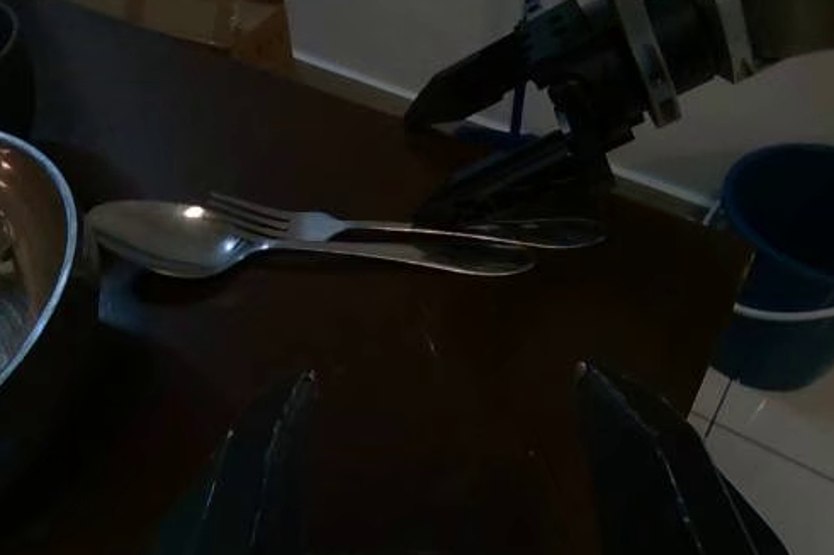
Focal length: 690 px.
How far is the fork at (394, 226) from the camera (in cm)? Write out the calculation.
Real span ≈ 16.9 cm
Endpoints: (219, 214), (601, 241)
Span in the image = √((601 - 219)² + (241 - 214)²) = 383 px
Distance from the camera = focal length · real span / span in the image = 690 · 16.9 / 383 = 30.4 cm
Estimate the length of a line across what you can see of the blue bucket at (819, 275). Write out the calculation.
Real span ≈ 32.7 cm
Endpoints: (814, 380), (826, 146)
Span in the image = √((826 - 814)² + (380 - 146)²) = 234 px
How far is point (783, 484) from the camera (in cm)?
89.1
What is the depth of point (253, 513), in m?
0.076
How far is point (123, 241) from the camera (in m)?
0.278
